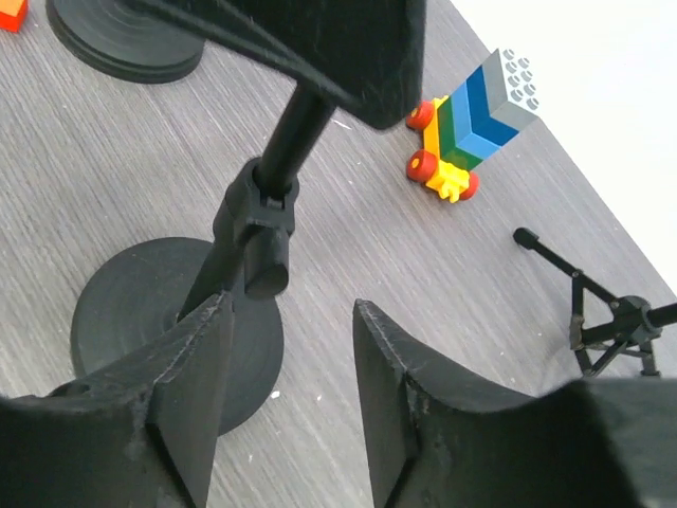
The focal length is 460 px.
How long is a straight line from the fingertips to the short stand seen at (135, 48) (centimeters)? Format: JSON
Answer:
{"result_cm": 25.1}
